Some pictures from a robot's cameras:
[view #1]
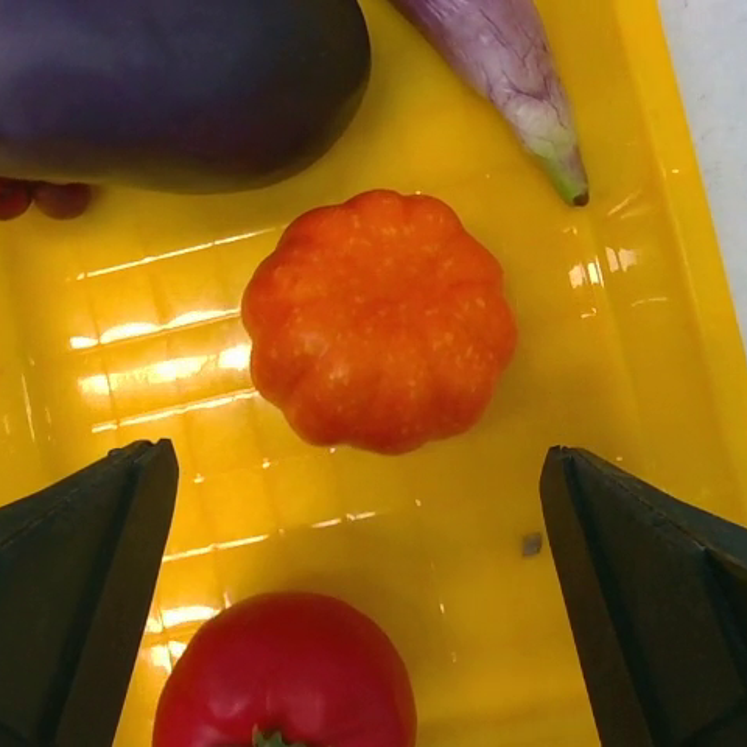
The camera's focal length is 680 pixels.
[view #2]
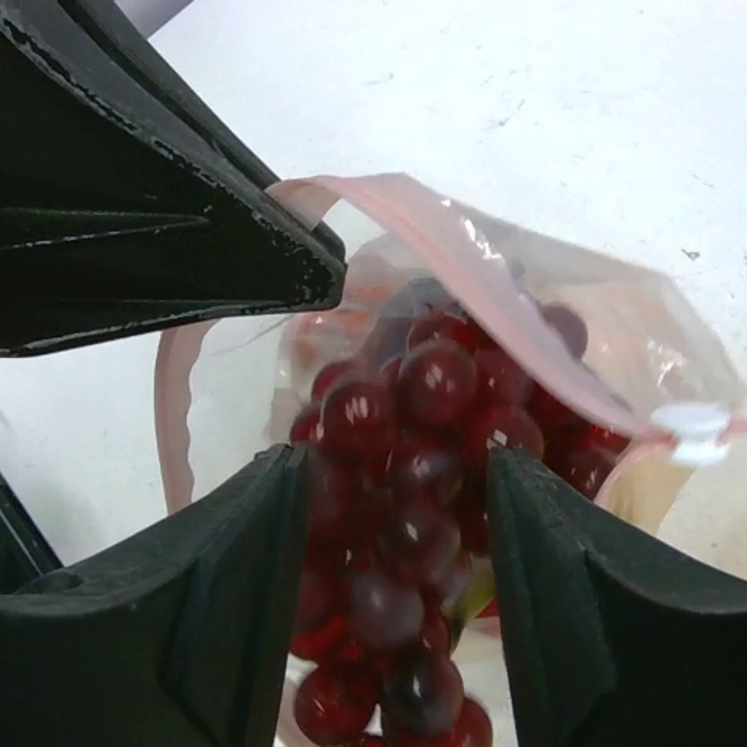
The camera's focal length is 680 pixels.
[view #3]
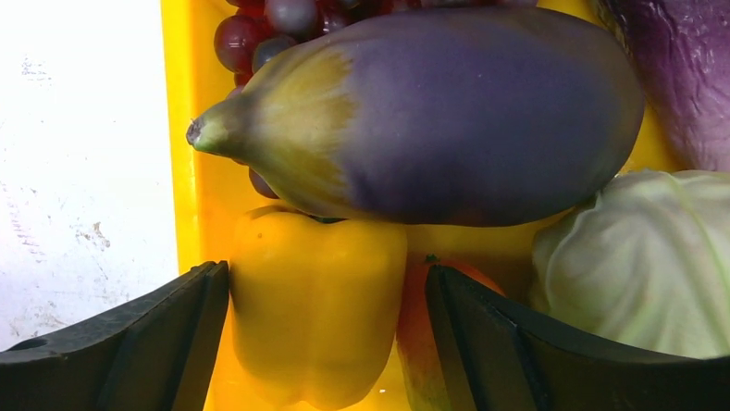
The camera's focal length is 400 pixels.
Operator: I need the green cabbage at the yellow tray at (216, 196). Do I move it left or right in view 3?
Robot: left
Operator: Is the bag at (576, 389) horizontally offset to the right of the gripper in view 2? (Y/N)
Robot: Y
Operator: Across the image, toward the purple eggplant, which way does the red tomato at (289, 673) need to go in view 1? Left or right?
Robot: left
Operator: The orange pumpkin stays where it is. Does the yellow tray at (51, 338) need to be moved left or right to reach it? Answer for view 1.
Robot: right
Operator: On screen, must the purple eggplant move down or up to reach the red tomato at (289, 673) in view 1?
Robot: down
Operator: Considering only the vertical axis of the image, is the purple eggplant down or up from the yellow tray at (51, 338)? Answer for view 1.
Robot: up
